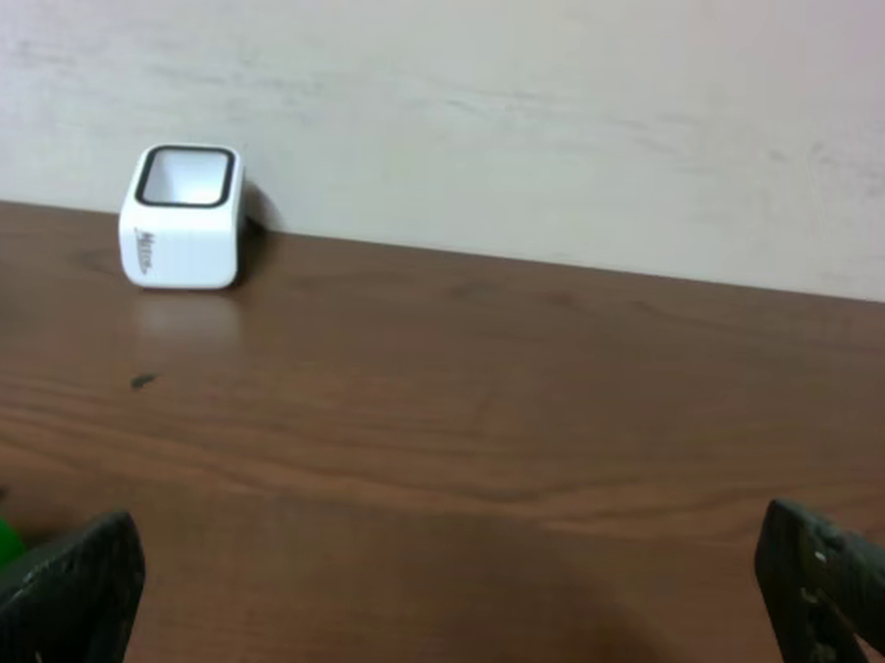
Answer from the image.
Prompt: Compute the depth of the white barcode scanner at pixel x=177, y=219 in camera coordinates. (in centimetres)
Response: 46.7 centimetres

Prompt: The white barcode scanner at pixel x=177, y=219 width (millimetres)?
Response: 88 millimetres

